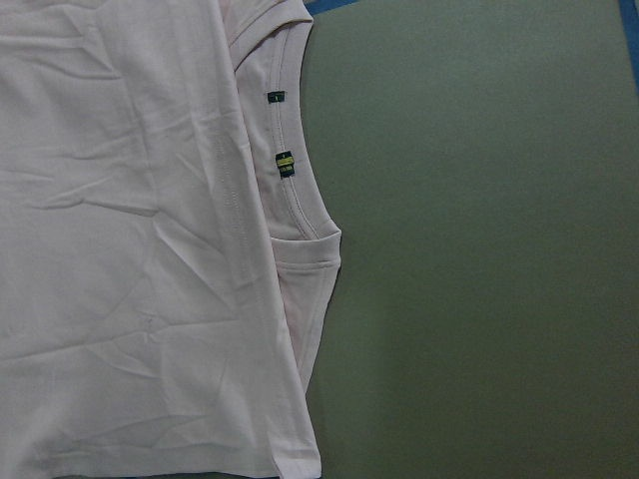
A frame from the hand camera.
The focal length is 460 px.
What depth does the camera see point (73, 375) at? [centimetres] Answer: Its depth is about 37 cm.
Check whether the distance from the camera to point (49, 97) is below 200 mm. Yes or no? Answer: No
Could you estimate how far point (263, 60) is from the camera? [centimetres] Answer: Depth: 34 cm.
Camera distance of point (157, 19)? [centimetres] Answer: About 37 cm.
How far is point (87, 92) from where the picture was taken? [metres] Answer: About 0.38 m.
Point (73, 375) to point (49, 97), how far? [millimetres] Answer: approx 233 mm
